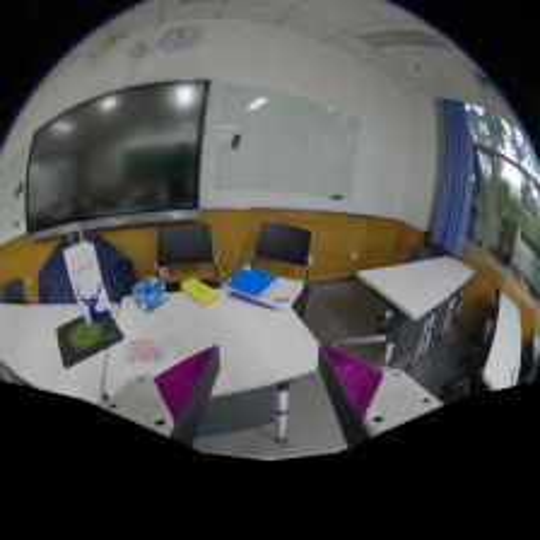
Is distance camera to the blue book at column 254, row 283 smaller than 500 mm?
no

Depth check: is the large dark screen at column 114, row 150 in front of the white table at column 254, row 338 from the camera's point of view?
no

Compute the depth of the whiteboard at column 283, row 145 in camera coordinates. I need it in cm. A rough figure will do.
about 166 cm

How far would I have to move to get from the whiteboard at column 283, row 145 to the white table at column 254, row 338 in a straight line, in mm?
about 1673 mm

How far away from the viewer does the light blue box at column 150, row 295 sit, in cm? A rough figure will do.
about 69 cm

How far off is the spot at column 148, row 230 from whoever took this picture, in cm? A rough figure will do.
about 153 cm

